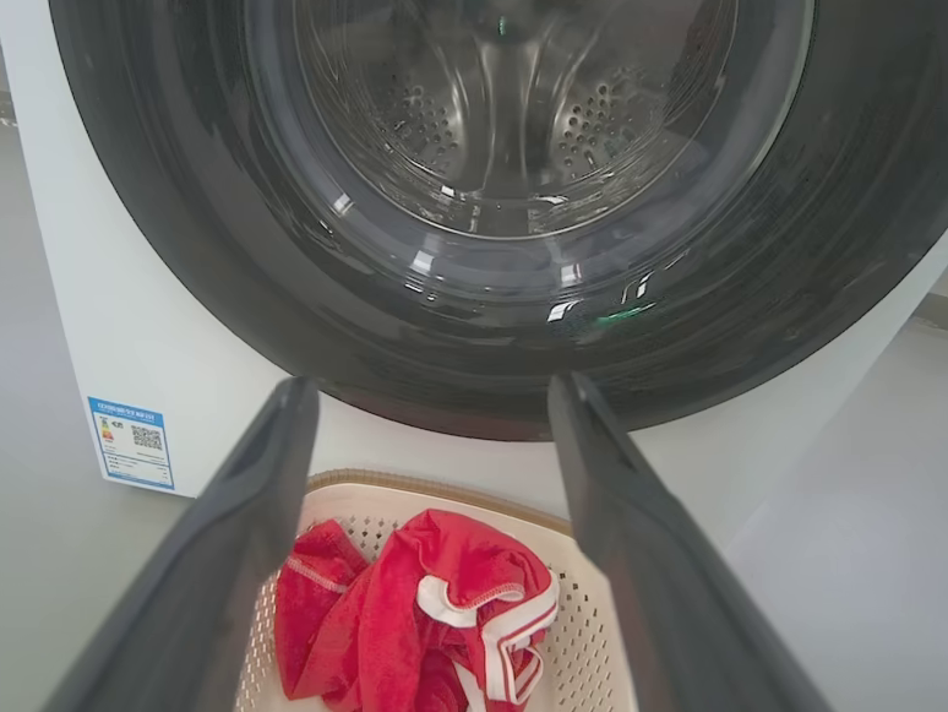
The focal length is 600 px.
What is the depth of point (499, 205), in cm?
40.8
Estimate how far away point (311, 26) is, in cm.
35.0
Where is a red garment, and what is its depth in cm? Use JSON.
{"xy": [408, 630], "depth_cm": 39.3}
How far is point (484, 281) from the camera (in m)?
0.418
